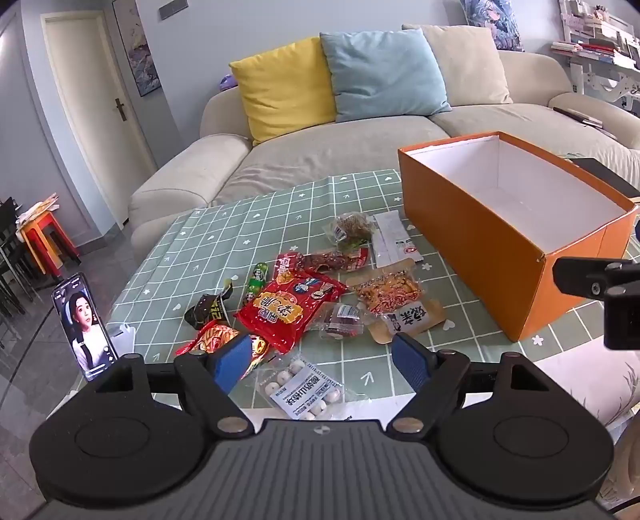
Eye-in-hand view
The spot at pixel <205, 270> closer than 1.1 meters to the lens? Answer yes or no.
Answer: yes
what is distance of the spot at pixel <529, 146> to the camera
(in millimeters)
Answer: 356 millimeters
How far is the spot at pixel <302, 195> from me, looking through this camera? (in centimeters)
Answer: 63.0 centimeters
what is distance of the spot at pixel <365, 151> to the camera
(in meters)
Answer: 0.750 meters
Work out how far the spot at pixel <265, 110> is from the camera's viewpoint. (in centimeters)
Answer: 107.4 centimeters
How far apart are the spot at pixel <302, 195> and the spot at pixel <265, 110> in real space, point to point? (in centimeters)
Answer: 68.3 centimeters
